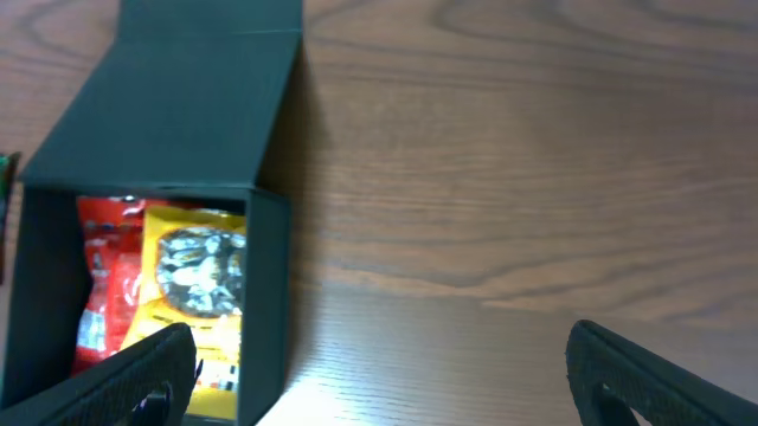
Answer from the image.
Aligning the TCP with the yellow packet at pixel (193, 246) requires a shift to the left.
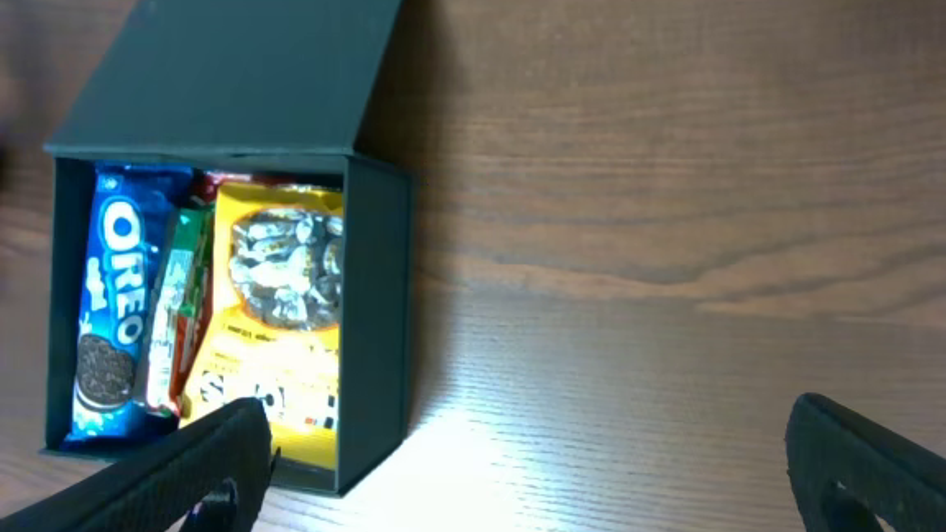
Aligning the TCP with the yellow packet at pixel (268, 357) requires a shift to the left.
